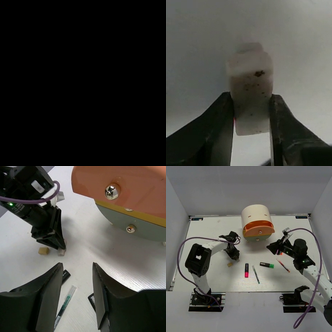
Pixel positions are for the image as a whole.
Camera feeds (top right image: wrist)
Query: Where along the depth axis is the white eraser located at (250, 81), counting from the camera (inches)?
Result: It's about 4.9 in away.
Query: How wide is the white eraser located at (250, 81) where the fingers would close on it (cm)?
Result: Around 1.9 cm across.
